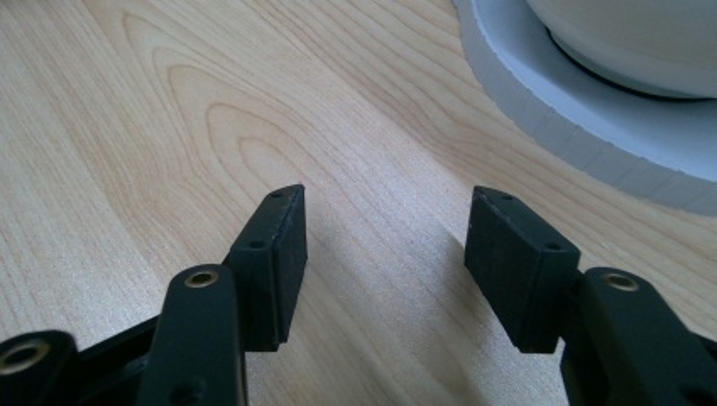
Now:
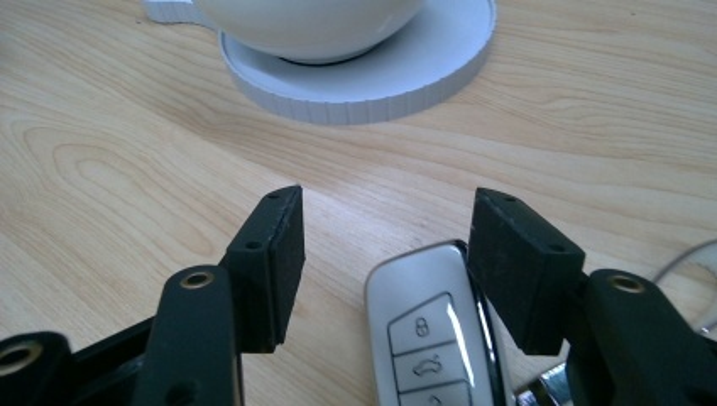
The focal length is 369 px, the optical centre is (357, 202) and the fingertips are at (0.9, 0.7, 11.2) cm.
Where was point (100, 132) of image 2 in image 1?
[275, 100]
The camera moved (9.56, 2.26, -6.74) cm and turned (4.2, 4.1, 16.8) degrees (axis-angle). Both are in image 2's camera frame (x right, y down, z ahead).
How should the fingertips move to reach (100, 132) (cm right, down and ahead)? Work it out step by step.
Match in image 1: (275, 100)
Lens distortion: small
With the camera's turn undone = (275, 100) rotated by (-4.2, -4.1, -16.8) degrees = (226, 158)
Shift in x = 226 - 100 = 126 px
Pixels from centre = 226 - 357 = -131 px
Depth = (focal length × move right - pixels from centre × move ahead) / shift = (369 × 9.56 - (-131) × (-6.74)) / 126 = (3527.64 - 882.94) / 126 = 2644.7 / 126 = 21.0 cm
Right of the camera ≈ -14.8 cm
Down from the camera ≈ -4.0 cm
Offset = (right, down, depth) - fingertips = (-14.8, -4.0, 21.0) - (0.9, 0.7, 11.2) = (-15.7, -4.7, 9.8) cm
Between the fingers? no
